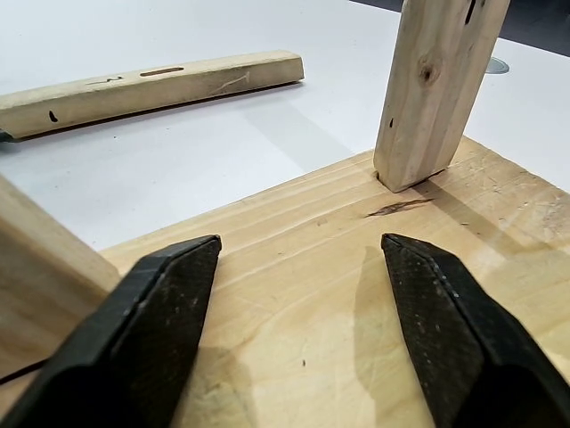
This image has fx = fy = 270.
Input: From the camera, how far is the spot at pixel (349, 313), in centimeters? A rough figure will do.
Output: 9 cm
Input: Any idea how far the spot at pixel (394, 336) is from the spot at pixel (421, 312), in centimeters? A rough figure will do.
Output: 2 cm
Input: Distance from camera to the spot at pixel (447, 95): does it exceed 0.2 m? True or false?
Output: false
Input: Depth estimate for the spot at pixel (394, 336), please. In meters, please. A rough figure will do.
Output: 0.09 m
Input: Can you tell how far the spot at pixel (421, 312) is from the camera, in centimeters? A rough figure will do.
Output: 7 cm
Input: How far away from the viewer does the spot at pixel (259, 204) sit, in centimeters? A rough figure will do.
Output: 13 cm
